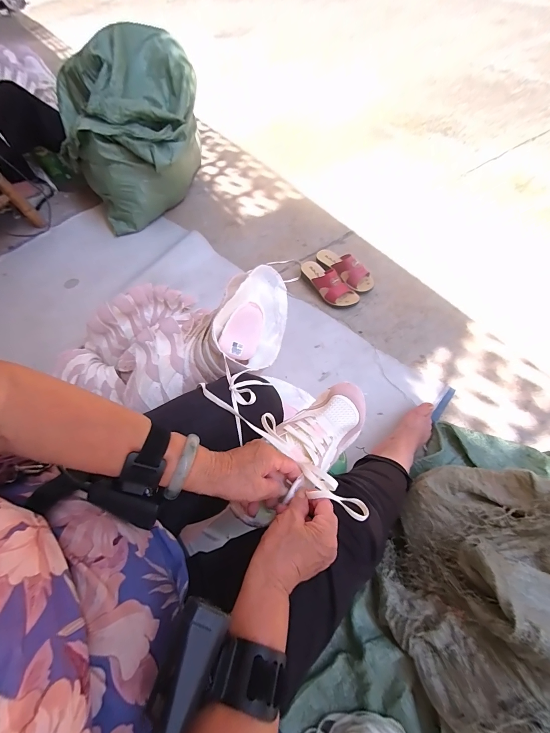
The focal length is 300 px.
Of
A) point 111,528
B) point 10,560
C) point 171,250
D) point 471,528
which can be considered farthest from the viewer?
point 171,250

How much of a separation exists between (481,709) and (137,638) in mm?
514

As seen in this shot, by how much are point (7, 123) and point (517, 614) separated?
6.430 ft

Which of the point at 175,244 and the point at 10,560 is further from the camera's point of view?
the point at 175,244

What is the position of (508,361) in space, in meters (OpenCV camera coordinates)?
(0.635, -0.013, 0.825)

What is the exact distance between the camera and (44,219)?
4.251ft

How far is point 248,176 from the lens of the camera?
1.35 metres

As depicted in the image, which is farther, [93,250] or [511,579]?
[93,250]

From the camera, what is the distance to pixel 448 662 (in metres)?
0.47

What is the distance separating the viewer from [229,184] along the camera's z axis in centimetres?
132.7

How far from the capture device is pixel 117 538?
0.29 metres

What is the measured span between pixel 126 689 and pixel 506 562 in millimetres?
496

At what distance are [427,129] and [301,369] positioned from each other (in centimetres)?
145.8

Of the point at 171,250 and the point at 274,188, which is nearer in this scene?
the point at 171,250

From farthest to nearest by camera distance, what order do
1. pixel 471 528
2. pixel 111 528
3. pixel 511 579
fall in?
1. pixel 471 528
2. pixel 511 579
3. pixel 111 528

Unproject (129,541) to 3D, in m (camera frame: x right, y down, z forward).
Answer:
(-0.141, 0.171, 0.296)

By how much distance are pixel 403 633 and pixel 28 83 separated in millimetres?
1942

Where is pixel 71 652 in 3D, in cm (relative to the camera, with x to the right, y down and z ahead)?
(-12.7, 17.9, 18.9)

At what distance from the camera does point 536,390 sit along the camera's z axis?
78.0cm

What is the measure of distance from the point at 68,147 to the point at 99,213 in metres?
0.22

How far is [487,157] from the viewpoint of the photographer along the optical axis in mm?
1340

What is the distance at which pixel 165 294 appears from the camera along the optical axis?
82.8 centimetres

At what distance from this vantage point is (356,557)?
0.35 metres
